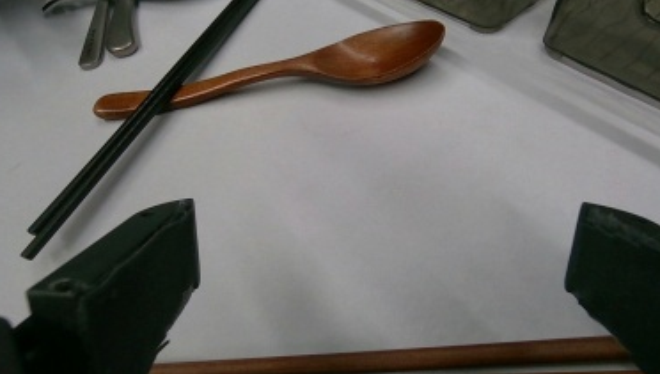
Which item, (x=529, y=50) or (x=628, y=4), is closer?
(x=628, y=4)

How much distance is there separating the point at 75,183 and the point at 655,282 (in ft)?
0.637

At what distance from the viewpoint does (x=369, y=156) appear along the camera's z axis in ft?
0.544

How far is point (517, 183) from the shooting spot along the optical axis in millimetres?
147

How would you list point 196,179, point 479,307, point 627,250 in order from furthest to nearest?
point 196,179 > point 479,307 > point 627,250

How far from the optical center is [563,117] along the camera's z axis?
16.3 cm

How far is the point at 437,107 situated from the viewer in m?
0.178

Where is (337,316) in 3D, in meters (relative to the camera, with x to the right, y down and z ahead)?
(0.003, 0.043, 0.127)

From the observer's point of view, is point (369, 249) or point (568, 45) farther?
point (568, 45)

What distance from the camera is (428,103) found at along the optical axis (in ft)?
0.593

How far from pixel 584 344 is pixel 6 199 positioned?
240 millimetres

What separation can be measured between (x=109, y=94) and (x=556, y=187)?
0.722ft

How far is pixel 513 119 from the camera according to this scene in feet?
0.545

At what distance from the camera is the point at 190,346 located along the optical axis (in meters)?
0.129

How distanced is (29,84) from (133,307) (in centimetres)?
24.6

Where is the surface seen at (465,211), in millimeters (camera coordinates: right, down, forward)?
(51, 9, 143)

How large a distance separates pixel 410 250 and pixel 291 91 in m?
0.107

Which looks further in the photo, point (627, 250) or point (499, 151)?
point (499, 151)

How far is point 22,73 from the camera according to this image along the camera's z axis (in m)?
0.248

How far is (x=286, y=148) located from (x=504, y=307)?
10.9 cm

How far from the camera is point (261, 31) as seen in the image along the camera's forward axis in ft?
0.780

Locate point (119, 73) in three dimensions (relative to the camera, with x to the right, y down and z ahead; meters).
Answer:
(-0.126, -0.068, 0.233)

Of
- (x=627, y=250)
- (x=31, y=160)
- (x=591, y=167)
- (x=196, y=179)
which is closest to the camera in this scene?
(x=627, y=250)
